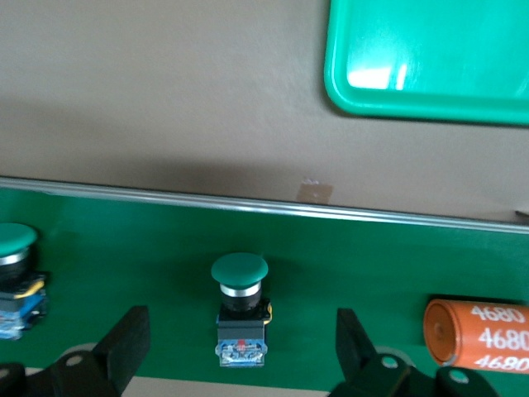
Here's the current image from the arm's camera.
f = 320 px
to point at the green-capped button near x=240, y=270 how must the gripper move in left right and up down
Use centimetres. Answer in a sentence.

Before approaching the green-capped button near x=240, y=270, the arm must first move 0.7 cm left and 0.3 cm up.

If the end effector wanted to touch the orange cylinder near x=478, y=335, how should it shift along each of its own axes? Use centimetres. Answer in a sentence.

In the tool frame, the offset from the fingertips to the orange cylinder near x=478, y=335 is 15.1 cm right, 3.5 cm down and 4.0 cm forward.

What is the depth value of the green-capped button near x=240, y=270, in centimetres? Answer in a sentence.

Relative to the camera, the green-capped button near x=240, y=270 sits at a depth of 22.4 cm.

